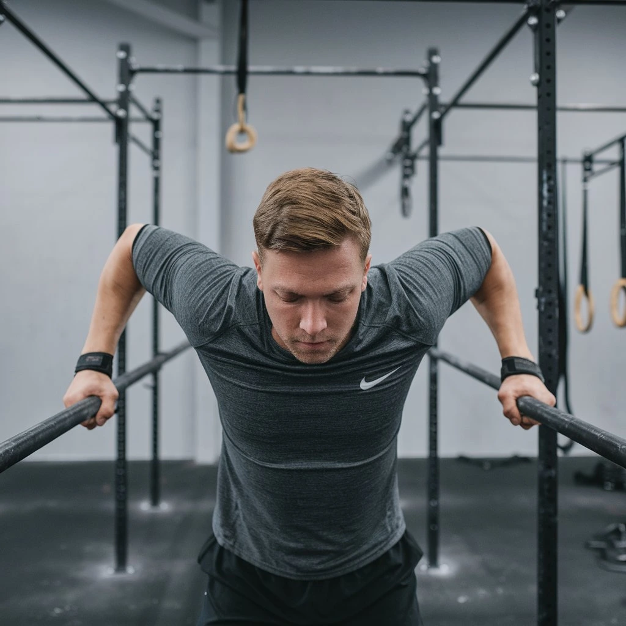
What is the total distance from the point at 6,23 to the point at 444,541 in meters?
4.01

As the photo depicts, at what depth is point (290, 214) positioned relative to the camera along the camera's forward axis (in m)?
0.93

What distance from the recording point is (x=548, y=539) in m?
1.38

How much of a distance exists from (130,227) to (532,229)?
353 cm

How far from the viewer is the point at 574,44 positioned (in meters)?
4.24

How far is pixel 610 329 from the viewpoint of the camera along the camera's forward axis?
4223 mm

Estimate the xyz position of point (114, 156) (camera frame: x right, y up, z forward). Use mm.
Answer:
(-1387, 1089, 4000)

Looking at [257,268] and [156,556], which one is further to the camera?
[156,556]

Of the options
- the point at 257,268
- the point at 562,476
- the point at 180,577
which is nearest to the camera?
the point at 257,268

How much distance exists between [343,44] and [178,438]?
10.2ft

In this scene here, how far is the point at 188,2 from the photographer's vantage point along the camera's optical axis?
4.04 meters

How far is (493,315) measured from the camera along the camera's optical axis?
4.41 ft

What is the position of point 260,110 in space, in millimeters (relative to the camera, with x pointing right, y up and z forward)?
(-381, 1457, 4137)

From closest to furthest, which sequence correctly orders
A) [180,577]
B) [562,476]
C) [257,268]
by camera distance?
1. [257,268]
2. [180,577]
3. [562,476]

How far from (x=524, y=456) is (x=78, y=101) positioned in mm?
3566

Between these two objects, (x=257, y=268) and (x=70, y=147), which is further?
(x=70, y=147)

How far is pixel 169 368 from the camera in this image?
411 cm

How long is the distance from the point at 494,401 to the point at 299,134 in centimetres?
241

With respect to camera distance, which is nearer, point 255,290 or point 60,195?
point 255,290

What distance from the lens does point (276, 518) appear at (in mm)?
1147

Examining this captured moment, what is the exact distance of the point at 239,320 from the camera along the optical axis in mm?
1069

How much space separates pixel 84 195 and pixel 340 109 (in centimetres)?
190

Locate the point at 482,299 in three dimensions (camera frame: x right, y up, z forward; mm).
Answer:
(401, 33, 1357)
